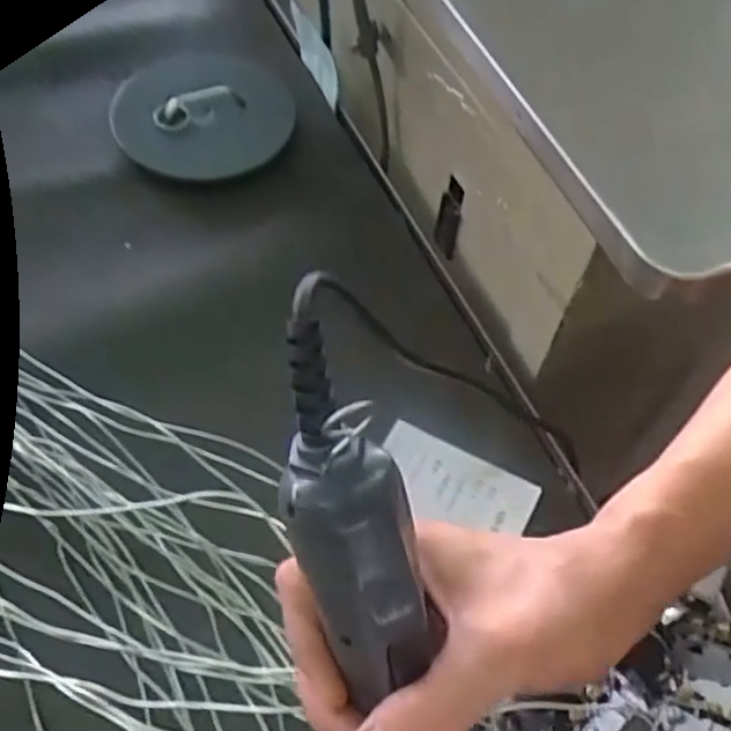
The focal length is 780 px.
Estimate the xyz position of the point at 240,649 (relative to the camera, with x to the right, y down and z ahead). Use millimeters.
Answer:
(-64, 144, 399)

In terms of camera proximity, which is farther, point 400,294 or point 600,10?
point 600,10

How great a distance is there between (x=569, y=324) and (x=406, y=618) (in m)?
0.312

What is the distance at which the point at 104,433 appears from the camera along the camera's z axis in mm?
455

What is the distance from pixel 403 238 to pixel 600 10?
1.011 feet

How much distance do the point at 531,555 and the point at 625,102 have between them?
0.710 m

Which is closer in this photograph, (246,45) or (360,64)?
(360,64)

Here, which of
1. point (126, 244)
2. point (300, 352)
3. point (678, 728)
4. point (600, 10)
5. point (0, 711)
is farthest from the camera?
point (600, 10)

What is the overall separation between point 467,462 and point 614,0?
1.499 feet

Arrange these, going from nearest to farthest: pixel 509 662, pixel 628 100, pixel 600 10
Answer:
1. pixel 509 662
2. pixel 600 10
3. pixel 628 100

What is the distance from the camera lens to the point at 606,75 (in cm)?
82.0

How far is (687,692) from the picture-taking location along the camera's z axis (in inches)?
16.28

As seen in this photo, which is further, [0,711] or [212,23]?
[212,23]

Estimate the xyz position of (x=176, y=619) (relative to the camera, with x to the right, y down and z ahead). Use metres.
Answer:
(-0.101, 0.136, 0.418)

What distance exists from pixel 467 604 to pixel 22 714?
27.8 centimetres

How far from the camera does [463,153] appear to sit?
0.556 m

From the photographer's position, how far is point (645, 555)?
272mm

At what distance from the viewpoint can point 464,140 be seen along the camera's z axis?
547 mm

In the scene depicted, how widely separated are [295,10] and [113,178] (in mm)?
217

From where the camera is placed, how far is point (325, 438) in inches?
8.53

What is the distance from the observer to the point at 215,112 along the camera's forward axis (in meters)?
0.644

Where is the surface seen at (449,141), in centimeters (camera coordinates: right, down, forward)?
(6.1, -16.3, 57.1)

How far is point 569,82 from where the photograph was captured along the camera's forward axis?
0.826 meters
